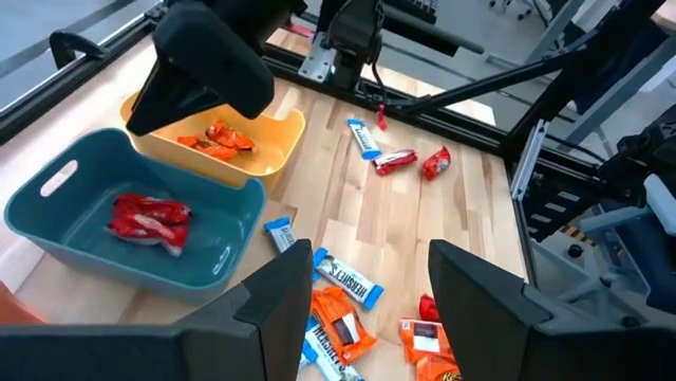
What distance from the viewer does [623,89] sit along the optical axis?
208.6 cm

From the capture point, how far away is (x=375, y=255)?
0.464 metres

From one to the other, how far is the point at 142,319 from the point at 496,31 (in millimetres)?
4247

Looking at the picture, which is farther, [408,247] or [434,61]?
[434,61]

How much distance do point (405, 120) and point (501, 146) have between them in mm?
203

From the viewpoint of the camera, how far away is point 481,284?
0.244ft

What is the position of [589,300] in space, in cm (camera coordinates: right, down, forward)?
(111.5, 47.5, 151.5)

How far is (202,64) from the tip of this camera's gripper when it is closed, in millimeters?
126

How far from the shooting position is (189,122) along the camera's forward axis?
49.6 cm

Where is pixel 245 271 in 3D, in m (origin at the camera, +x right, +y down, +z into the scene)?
(-0.111, 0.091, 0.399)

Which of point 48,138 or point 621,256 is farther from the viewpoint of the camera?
point 621,256

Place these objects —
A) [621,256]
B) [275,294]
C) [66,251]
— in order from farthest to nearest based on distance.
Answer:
[621,256], [66,251], [275,294]

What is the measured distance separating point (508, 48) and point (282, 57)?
3.511m

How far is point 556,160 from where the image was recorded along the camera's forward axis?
2.370 ft

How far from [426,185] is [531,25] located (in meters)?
4.608

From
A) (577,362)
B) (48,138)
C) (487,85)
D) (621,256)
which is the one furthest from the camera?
(621,256)

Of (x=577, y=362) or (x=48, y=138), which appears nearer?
(x=577, y=362)

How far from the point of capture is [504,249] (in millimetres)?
539

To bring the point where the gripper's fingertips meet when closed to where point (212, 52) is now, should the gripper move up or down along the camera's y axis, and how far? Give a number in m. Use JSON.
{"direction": "up", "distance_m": 0.088}

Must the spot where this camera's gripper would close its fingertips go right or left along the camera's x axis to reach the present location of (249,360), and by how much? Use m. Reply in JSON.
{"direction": "left", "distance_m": 0.025}

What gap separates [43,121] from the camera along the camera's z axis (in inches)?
17.51

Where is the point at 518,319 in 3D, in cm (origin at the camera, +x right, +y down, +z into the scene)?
(3.2, 2.3, 6.1)

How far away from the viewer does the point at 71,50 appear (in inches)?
20.37

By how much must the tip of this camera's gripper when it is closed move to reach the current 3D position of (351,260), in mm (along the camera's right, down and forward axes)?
(3, 69, 339)

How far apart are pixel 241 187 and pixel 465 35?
771 mm

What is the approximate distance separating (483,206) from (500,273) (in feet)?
1.805

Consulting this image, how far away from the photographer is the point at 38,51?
173.7 cm
